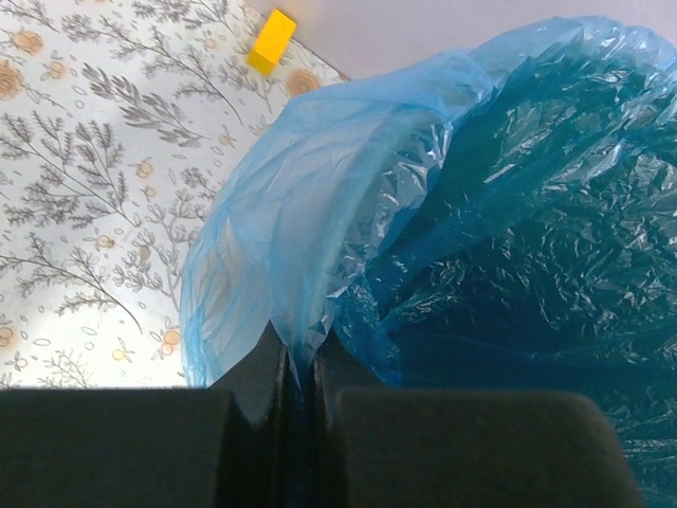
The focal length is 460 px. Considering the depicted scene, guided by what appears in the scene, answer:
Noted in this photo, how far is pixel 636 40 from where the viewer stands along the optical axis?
0.172 m

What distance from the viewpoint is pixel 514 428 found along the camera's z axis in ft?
0.108

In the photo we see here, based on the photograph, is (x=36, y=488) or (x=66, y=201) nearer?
(x=36, y=488)

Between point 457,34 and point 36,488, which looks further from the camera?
point 457,34

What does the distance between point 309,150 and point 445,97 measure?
43mm

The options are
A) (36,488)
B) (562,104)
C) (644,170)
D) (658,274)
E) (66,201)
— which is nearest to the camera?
(36,488)

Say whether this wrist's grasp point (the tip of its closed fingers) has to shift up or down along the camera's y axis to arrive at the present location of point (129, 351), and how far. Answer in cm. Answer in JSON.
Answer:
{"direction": "down", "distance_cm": 5.7}

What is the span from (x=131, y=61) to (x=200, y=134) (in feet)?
0.262

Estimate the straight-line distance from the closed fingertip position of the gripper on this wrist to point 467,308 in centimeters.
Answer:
14.9

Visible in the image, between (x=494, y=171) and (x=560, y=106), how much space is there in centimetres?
3.7

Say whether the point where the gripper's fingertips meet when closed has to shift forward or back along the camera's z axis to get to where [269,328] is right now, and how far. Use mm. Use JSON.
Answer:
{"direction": "back", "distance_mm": 30}

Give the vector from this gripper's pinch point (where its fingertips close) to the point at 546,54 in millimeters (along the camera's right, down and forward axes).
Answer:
(83, -89, 12)

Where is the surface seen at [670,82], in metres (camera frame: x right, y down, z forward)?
(0.126, -0.066, 0.181)

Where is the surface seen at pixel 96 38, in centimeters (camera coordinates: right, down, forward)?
(-19.7, -17.6, 35.8)

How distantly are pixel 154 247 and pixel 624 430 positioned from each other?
1.110ft

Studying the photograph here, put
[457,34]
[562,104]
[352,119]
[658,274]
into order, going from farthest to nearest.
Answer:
[457,34] → [658,274] → [562,104] → [352,119]

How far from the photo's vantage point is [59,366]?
0.323 meters

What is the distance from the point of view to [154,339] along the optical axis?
1.172 feet

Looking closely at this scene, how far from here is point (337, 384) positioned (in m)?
0.084

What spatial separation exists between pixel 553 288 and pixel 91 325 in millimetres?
320

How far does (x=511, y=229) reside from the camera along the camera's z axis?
24.5 centimetres

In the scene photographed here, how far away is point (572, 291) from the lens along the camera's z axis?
256 millimetres

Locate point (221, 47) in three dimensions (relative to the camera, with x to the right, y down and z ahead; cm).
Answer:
(-10.7, -18.9, 41.0)

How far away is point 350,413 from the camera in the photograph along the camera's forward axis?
3.7 cm

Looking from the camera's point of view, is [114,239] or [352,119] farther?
[114,239]

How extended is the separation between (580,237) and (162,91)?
0.335m

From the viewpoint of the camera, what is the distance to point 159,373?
0.356m
